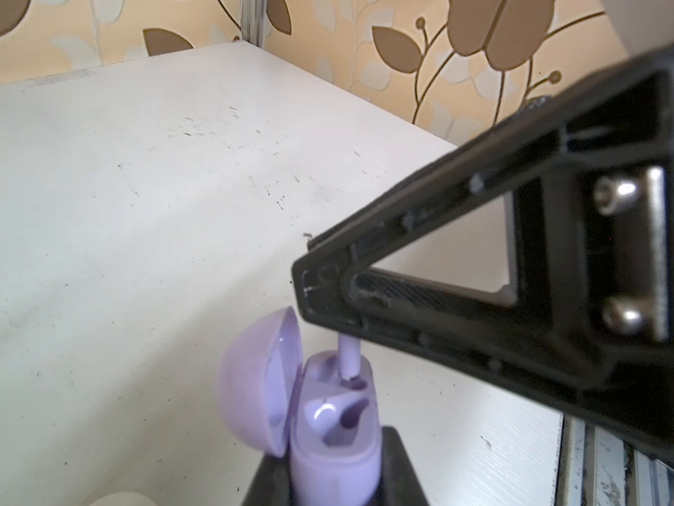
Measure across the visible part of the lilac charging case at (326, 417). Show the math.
Actual size ~ 2.9 cm
Edges: (274, 455), (373, 383)
Size in pixels = sqrt((373 - 274)**2 + (455 - 383)**2) = 122 px
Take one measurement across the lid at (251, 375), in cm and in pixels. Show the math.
Actual size ~ 2.0 cm
Edges: (218, 370), (295, 383)
Size in pixels = sqrt((295 - 218)**2 + (383 - 370)**2) = 78 px
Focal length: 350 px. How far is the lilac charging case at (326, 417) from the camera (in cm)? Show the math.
Distance = focal length * actual size / size in pixels = 350 * 2.9 / 122 = 8.3 cm
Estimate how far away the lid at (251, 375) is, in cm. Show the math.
Distance = focal length * actual size / size in pixels = 350 * 2.0 / 78 = 9.0 cm
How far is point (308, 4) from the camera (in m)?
0.684
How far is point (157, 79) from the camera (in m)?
0.533
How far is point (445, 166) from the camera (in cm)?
7.5
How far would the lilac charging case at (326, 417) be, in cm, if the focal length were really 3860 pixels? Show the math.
Distance = focal length * actual size / size in pixels = 3860 * 2.9 / 122 = 91.8 cm
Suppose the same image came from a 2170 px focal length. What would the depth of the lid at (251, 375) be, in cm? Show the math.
Distance = focal length * actual size / size in pixels = 2170 * 2.0 / 78 = 55.6 cm
